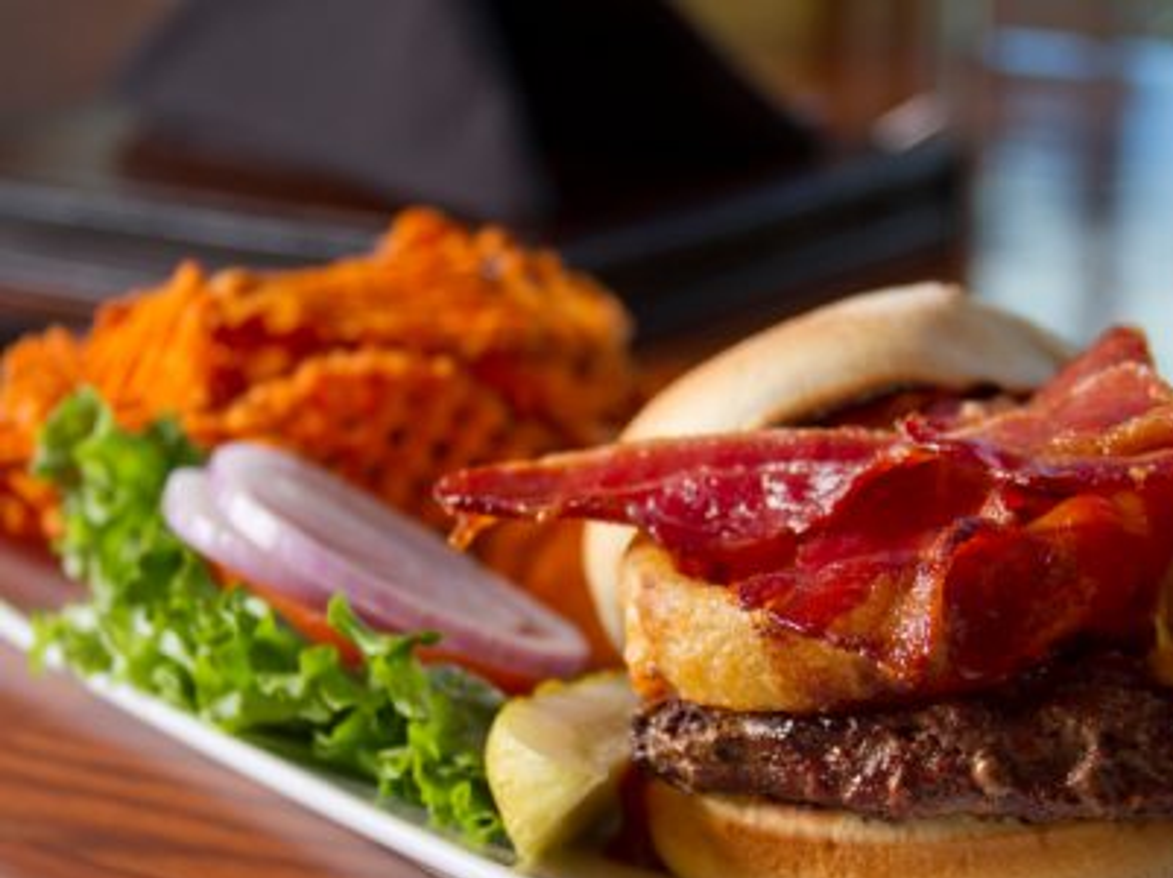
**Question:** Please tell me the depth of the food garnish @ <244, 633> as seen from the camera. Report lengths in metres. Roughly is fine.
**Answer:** roughly 0.72 metres

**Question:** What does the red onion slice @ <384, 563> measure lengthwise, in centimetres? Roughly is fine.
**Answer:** roughly 8 centimetres

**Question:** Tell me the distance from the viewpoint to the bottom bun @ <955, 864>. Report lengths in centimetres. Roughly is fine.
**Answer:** roughly 62 centimetres

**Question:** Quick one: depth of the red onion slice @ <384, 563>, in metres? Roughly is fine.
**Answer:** roughly 0.77 metres

